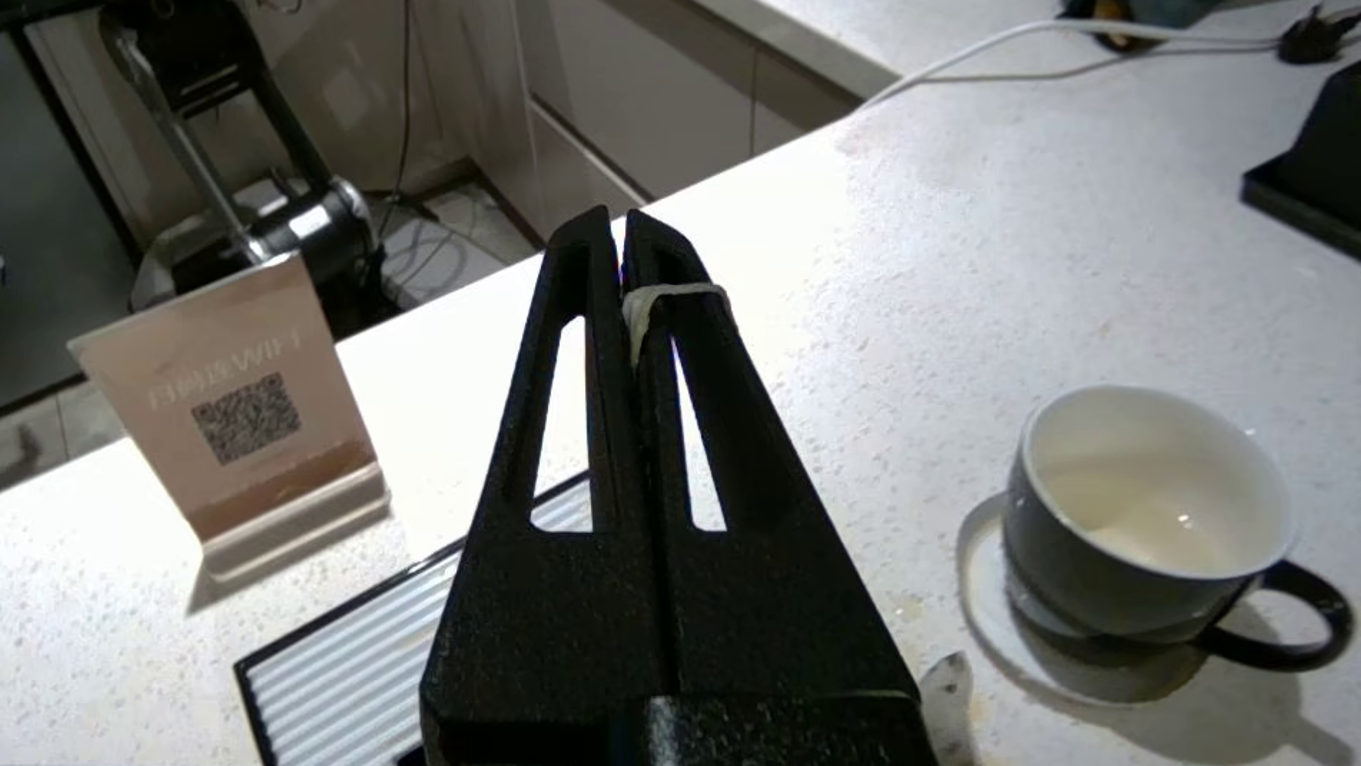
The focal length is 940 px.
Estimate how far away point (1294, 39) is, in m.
0.677
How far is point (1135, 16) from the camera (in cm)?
71.3
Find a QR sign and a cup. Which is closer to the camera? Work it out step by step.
QR sign: at (238, 421), depth ≈ 45.2 cm
Cup: at (1147, 514), depth ≈ 37.2 cm
Comparison: 37.2 < 45.2
Answer: cup
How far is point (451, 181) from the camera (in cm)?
203.6
